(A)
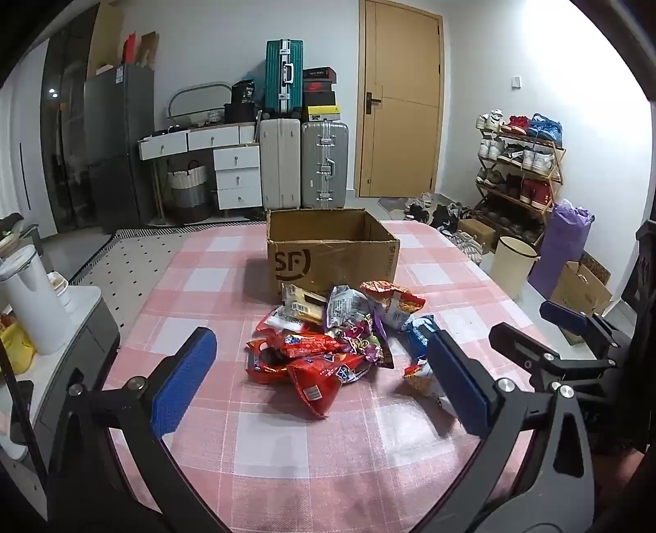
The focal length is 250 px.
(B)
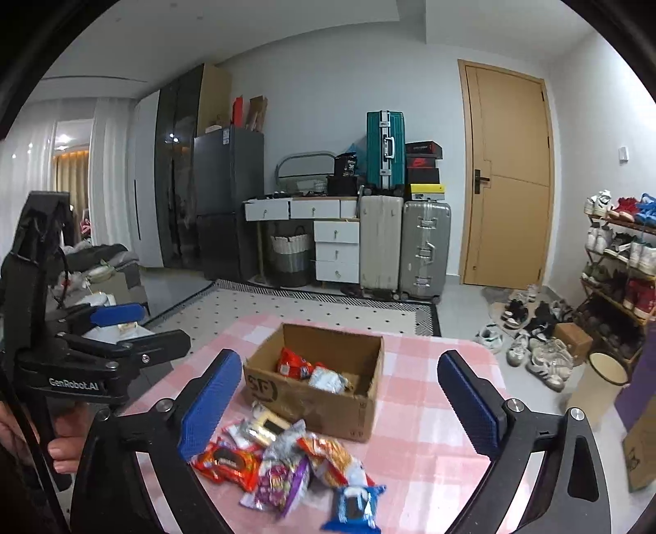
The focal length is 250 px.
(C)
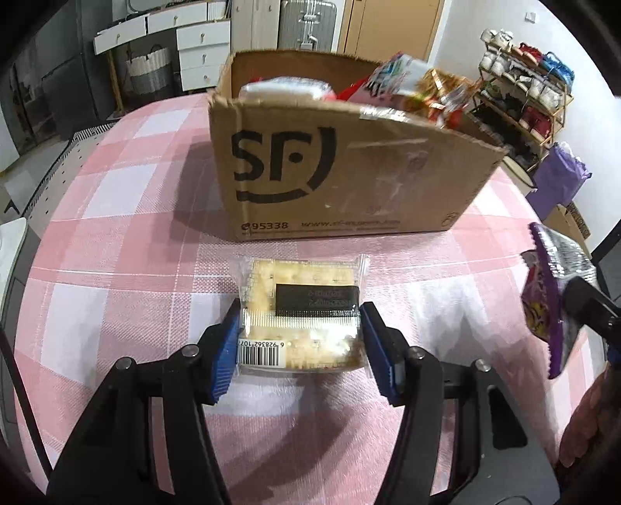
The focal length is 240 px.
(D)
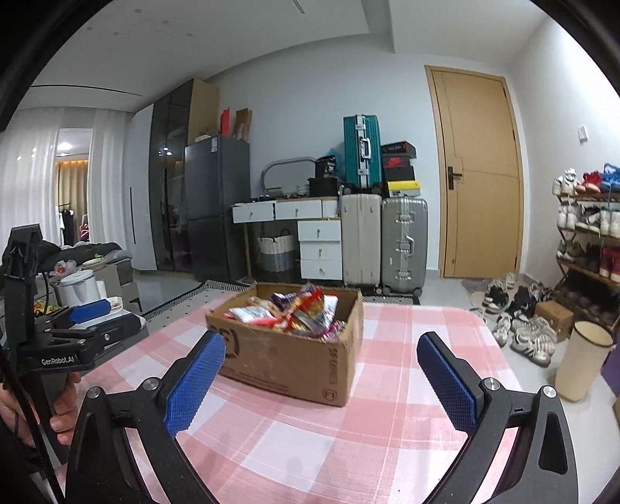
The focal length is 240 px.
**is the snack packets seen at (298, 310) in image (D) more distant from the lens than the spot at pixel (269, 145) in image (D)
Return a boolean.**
False

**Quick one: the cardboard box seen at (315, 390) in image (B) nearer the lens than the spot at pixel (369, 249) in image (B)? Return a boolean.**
True

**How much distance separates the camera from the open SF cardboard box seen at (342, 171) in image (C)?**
The depth is 0.16 meters.

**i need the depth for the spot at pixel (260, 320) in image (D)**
0.36 meters.

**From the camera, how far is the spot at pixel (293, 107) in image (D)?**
2.32 meters from the camera.

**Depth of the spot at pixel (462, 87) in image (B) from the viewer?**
1.73 meters or so.

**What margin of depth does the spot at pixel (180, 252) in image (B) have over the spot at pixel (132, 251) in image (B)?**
Something like 1.19 meters.

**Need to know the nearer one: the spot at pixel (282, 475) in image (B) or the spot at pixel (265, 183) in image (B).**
The spot at pixel (282, 475) in image (B) is closest.

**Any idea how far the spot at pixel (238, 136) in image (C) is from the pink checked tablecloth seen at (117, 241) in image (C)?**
That's roughly 0.19 meters.

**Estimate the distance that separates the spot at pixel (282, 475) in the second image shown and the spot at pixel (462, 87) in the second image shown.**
They're about 2.98 meters apart.

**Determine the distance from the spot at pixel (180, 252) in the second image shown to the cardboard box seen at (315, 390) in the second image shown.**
Close to 3.28 meters.

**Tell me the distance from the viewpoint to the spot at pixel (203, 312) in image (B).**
Roughly 1.97 meters from the viewpoint.

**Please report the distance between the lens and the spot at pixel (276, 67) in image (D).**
Depth: 2.21 meters.

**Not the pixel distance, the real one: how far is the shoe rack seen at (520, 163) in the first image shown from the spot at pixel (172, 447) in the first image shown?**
Straight line: 2.47 meters.

